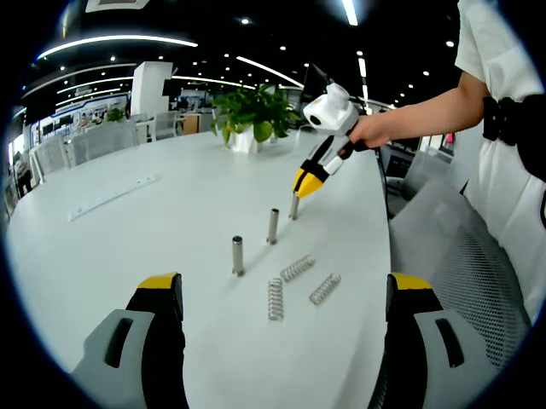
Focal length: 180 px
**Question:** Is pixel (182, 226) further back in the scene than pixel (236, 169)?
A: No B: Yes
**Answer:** A

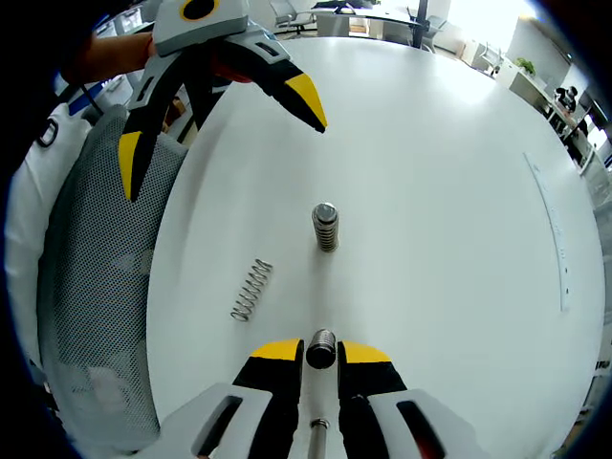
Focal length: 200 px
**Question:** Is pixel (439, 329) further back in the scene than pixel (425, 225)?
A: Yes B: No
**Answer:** B

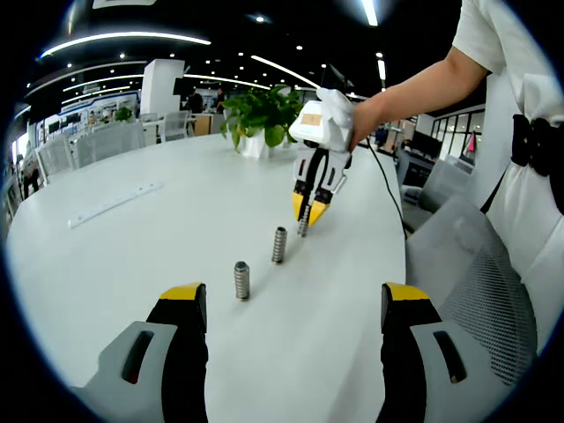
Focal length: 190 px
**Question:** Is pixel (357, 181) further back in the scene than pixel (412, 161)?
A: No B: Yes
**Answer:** A

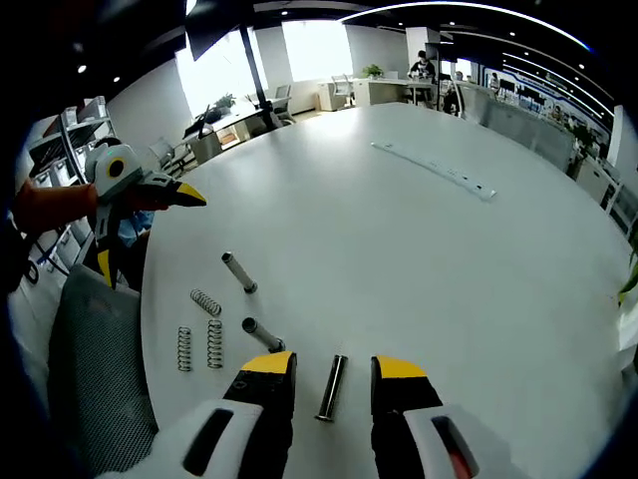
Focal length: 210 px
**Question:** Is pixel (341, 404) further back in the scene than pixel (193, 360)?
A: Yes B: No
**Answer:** B

